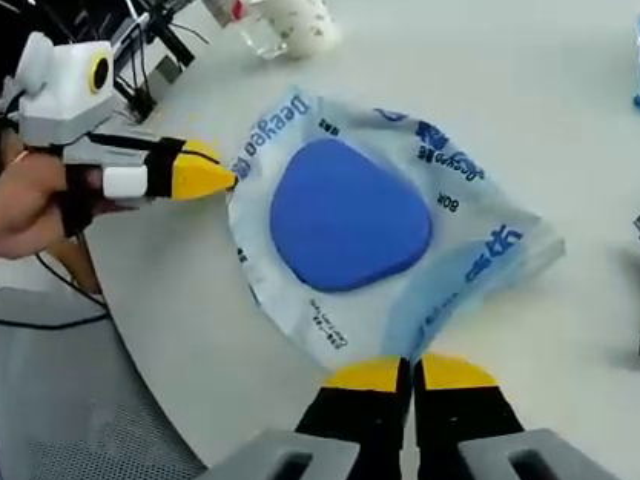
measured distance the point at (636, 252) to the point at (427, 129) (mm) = 120
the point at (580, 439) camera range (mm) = 77
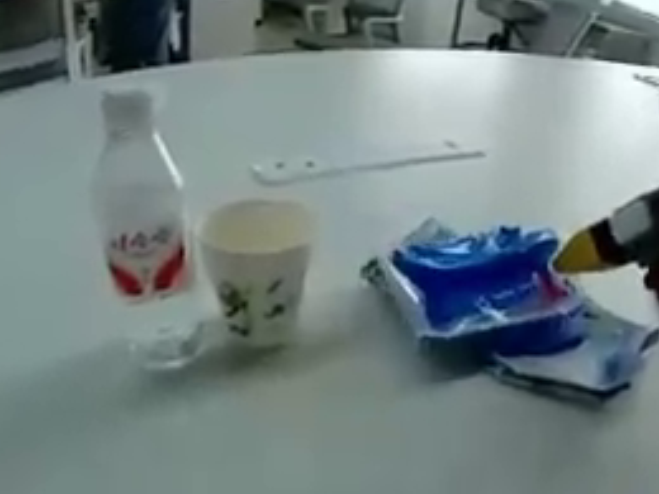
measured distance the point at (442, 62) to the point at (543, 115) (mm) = 362
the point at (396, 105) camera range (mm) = 810
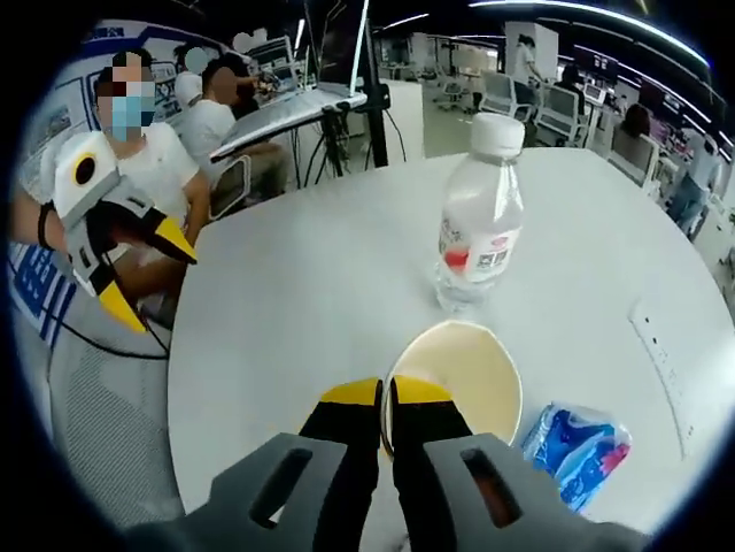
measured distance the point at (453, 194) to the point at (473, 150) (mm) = 34
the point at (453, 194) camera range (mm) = 148
